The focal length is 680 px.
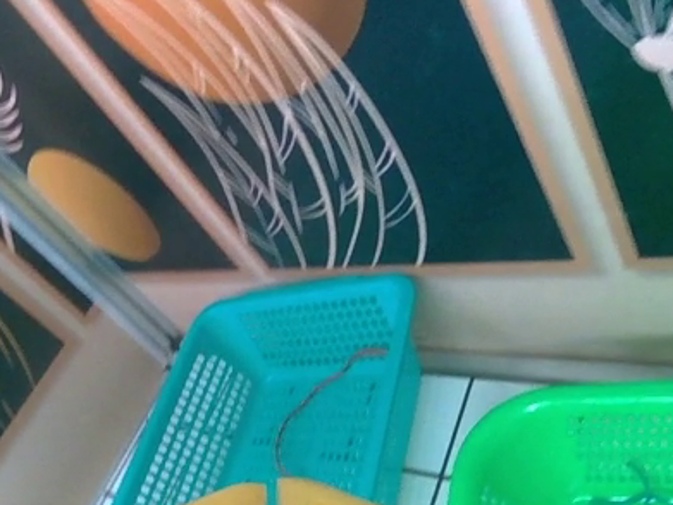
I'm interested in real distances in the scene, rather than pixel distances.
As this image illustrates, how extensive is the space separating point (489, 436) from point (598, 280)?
0.150 m

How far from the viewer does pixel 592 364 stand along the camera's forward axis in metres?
0.615

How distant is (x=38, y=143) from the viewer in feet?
2.259

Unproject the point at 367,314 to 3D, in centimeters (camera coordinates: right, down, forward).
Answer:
(2.8, 5.9, 65.3)

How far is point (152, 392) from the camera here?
2.986 feet

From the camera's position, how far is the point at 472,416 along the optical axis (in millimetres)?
613

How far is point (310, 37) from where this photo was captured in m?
0.455

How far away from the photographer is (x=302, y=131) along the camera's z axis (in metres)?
0.530

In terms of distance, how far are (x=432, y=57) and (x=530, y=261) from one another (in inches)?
7.64

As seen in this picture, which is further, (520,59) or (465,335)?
(465,335)

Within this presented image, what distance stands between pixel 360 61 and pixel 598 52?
143mm

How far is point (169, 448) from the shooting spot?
647 mm

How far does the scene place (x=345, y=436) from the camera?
65.5cm

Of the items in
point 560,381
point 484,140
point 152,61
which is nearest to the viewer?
point 484,140

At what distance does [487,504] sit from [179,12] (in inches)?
15.78

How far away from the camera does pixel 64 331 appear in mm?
831

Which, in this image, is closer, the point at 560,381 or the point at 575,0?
the point at 575,0

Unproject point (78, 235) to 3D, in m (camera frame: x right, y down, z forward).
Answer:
(-0.322, -0.021, 0.817)

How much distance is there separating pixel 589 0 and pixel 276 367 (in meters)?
0.500

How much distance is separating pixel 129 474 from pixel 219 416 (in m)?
0.121

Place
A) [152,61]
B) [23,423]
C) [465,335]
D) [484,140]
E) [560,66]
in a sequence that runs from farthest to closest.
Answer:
[23,423], [465,335], [152,61], [484,140], [560,66]

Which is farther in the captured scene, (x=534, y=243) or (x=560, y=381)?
(x=560, y=381)

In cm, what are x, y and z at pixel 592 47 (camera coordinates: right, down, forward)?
(13.9, -11.2, 39.1)
